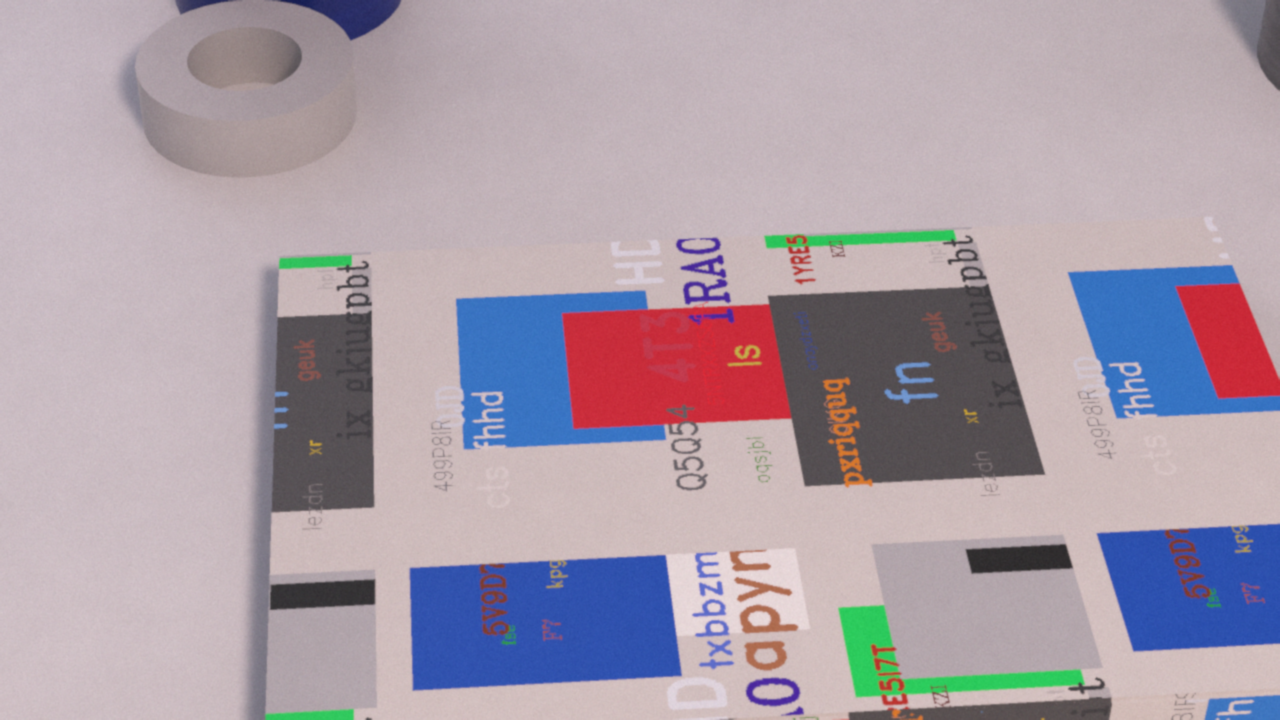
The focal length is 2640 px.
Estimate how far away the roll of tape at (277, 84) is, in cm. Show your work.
True size: about 5.9 cm
Endpoints: (140, 101), (354, 75)
Size in the image = sqrt((354 - 140)^2 + (101 - 75)^2) = 216 px
Depth = focal length * true size / size in the image = 2640 * 5.9 / 216 = 72.1 cm
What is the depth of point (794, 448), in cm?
62.2
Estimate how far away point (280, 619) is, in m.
0.58
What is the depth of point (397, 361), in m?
0.64
